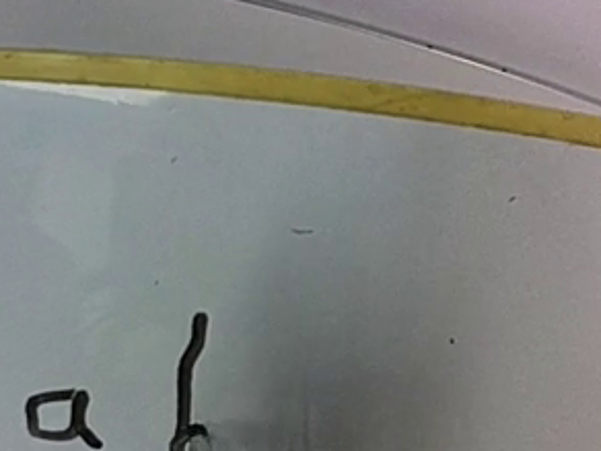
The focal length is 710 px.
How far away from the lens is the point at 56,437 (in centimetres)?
14.2

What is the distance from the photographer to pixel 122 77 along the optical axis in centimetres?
12.1

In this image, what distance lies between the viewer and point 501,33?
551 millimetres

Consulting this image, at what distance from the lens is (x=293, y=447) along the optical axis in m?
0.147

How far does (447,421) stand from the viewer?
148mm

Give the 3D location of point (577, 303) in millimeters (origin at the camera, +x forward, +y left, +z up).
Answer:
(143, -59, -16)

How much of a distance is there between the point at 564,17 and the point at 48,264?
19.60 inches

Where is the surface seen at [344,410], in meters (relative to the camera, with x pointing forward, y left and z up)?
(0.145, -0.010, -0.038)

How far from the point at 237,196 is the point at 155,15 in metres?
0.438

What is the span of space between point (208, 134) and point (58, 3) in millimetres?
468

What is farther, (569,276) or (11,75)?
(569,276)

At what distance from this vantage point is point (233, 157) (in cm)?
12.7

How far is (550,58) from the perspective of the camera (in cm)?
55.1

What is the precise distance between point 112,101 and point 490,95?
0.423 metres

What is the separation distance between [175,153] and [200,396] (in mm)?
50

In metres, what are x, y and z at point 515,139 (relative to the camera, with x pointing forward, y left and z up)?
(0.131, -0.041, 0.016)

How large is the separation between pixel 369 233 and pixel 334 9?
49.2 centimetres

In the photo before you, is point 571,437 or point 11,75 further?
point 571,437

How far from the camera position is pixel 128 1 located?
0.538 metres

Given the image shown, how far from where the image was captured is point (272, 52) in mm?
506
